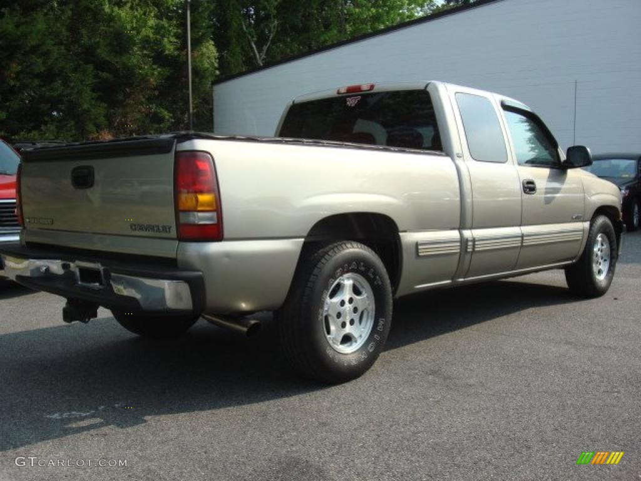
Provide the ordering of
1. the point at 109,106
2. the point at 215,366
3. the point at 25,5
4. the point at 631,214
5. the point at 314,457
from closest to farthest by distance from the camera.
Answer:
the point at 314,457 → the point at 215,366 → the point at 631,214 → the point at 25,5 → the point at 109,106

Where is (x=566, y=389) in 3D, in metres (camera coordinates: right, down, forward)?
(1.44, 0.87, 3.74)

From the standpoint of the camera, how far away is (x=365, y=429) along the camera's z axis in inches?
124

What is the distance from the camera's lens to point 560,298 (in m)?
6.48

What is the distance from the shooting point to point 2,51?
1861 cm

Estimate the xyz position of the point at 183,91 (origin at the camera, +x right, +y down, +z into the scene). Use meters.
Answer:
(-6.90, -7.50, 32.31)

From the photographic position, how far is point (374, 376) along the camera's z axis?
4.00m

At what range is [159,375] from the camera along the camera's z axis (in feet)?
13.3

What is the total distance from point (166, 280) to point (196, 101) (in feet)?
98.7

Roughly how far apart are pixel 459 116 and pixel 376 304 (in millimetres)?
1697

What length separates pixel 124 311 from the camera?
348cm

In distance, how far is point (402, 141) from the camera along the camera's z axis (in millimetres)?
4926

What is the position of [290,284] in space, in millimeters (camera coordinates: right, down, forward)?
(-166, 246, 3572)

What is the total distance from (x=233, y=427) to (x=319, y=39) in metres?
39.2

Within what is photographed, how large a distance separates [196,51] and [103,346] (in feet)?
93.5

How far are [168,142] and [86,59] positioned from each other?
2597 cm

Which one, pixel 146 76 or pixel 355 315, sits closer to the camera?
pixel 355 315

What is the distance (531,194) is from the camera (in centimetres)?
529

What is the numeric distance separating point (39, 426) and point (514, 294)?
16.2 feet

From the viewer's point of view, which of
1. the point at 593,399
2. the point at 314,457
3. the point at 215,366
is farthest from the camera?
the point at 215,366

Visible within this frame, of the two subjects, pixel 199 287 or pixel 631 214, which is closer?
pixel 199 287

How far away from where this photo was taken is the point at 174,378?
3982mm

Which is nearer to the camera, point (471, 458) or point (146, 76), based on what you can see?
point (471, 458)
